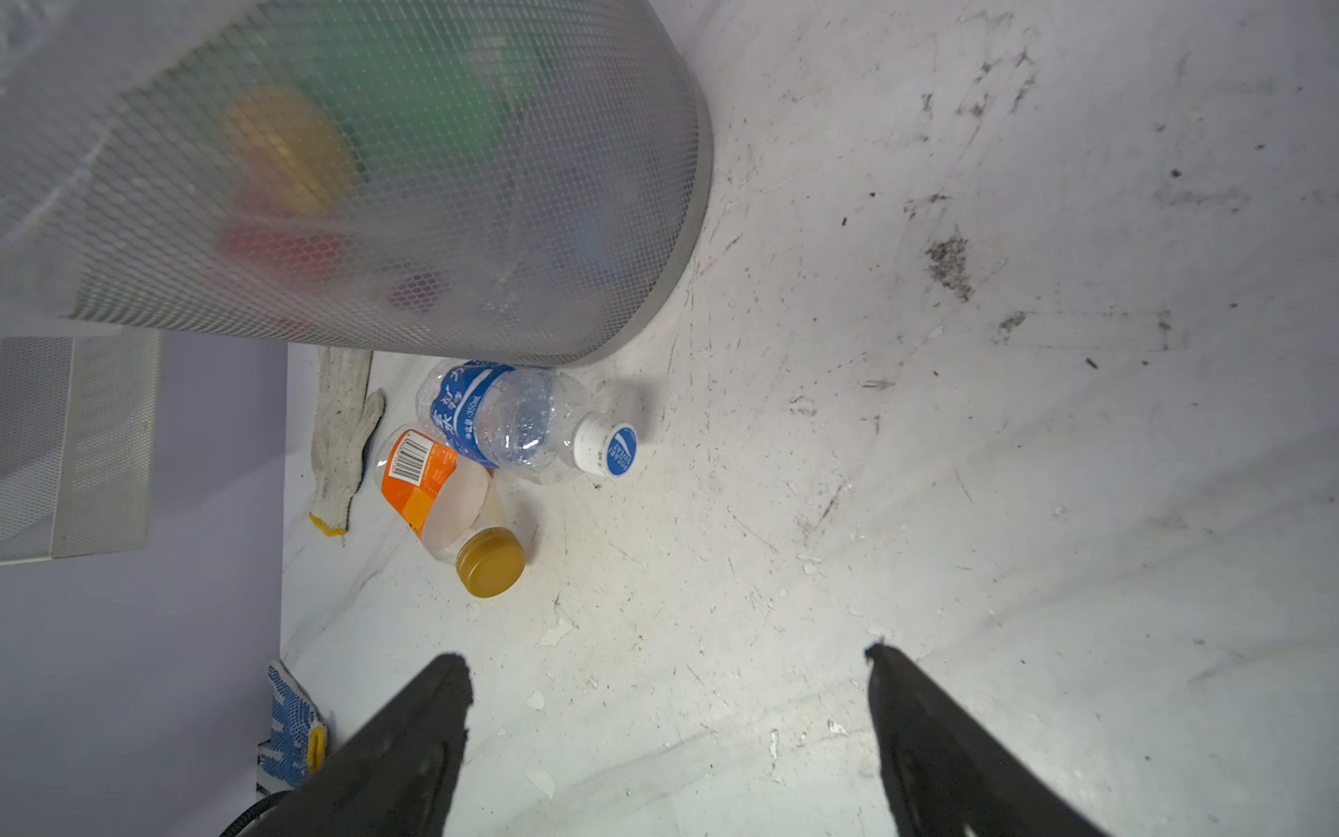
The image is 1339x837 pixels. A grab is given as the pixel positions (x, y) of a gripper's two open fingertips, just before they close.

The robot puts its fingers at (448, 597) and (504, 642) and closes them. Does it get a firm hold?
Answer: No

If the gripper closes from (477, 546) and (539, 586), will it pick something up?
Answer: Yes

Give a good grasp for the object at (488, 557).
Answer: [[498, 626], [517, 493]]

